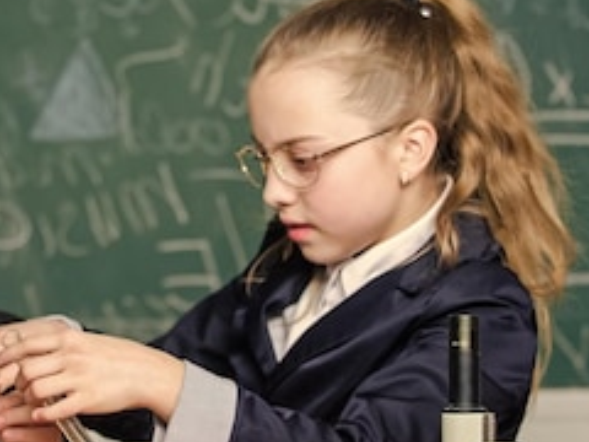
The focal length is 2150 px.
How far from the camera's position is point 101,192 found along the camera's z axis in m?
3.75

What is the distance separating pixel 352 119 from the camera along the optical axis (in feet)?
7.60

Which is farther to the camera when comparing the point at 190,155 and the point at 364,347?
the point at 190,155

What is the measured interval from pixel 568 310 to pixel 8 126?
1034 mm

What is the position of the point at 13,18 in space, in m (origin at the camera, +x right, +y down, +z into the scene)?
(-0.49, -0.35, 3.76)

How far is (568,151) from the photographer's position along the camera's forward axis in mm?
3831

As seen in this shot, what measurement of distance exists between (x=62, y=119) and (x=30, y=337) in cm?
174

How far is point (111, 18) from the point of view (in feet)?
12.3

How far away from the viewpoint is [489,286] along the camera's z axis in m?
2.28

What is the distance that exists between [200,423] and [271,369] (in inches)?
17.4

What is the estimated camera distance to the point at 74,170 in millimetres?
3755

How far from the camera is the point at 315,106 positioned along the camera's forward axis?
2.31 m

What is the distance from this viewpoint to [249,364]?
248 cm

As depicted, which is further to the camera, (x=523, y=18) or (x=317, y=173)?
(x=523, y=18)

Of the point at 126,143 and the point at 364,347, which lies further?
the point at 126,143

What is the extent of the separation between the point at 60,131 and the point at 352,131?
5.00 feet

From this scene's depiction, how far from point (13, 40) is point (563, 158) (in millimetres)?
987

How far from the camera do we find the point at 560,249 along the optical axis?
2427mm

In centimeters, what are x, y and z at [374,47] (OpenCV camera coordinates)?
(9, -19, 236)

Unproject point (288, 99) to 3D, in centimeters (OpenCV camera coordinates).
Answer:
(-1, -13, 231)

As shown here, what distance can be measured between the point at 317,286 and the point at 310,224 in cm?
13
